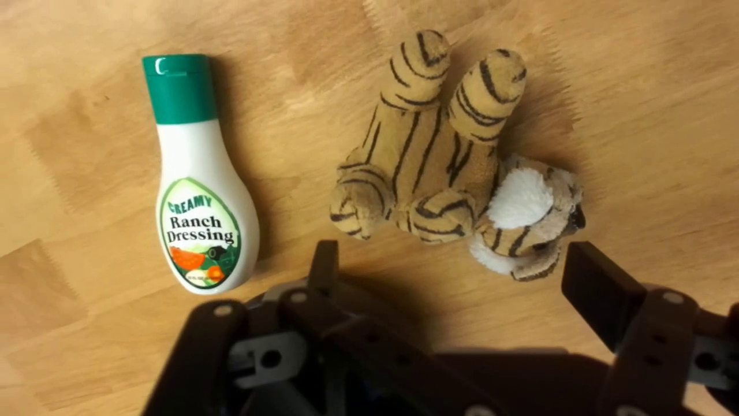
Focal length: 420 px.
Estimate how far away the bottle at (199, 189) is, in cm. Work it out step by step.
Real size ≈ 14.4 cm
Endpoints: (167, 55), (223, 291)
Size in pixels = sqrt((223 - 167)^2 + (291 - 55)^2) = 243 px
Distance from the camera = focal length * real size / size in pixels = 420 * 14.4 / 243 = 24.9 cm
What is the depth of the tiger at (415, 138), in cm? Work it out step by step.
Real size ≈ 6.9 cm
Endpoints: (369, 124), (497, 163)
Size in pixels = sqrt((497 - 369)^2 + (163 - 124)^2) = 134 px
Distance from the camera = focal length * real size / size in pixels = 420 * 6.9 / 134 = 21.6 cm
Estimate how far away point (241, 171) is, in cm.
28.8
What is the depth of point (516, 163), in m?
0.225
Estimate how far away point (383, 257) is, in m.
0.288
